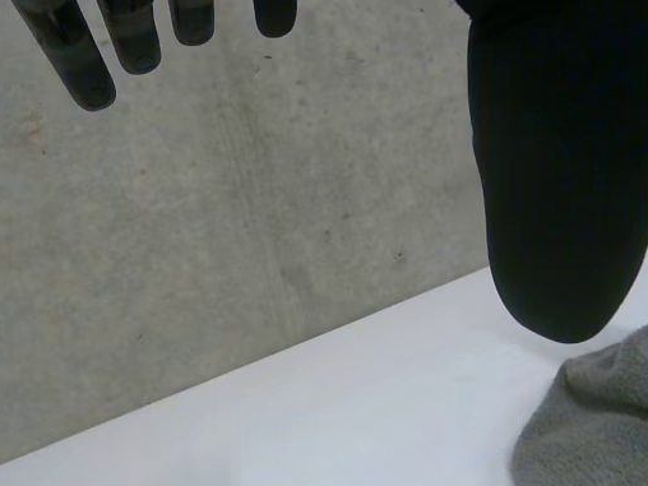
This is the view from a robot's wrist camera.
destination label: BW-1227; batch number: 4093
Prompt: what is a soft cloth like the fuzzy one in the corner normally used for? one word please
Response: drying

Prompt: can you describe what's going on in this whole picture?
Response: it's a close view of a white surface next to a mottled grey area that looks like concrete, with a slanted edge between them. a piece of soft grey fabric sits in the bottom right corner. dark gripper parts stick in from the top, with a row of four finger tips on the left and a big rounded black one on the right.

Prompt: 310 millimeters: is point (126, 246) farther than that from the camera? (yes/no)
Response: Yes

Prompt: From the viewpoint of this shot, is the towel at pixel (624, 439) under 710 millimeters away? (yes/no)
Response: Yes

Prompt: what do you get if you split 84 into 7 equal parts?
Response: each part comes out to 12.

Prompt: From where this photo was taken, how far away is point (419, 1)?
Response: Approx. 769 millimeters

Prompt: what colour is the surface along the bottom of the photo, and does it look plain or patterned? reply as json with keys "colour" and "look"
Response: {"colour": "white", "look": "plain"}

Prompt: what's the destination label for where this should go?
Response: the destination label is BW-1227.

